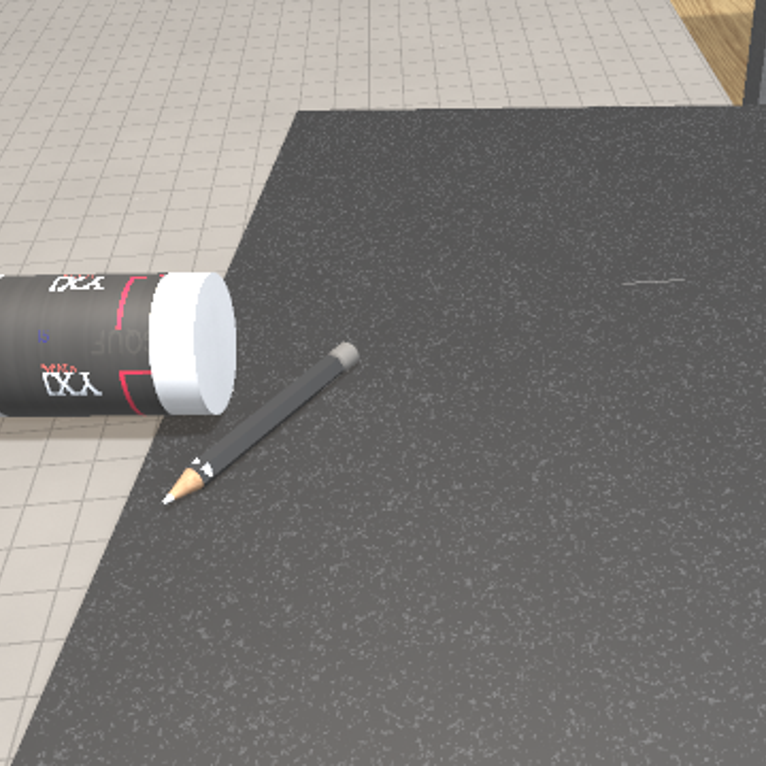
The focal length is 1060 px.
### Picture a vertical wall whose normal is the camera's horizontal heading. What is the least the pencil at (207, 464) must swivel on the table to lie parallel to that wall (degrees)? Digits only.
51

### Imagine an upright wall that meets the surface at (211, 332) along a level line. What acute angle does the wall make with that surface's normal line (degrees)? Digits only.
90

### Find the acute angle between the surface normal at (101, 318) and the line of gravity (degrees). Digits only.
31

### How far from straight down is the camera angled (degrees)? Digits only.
51

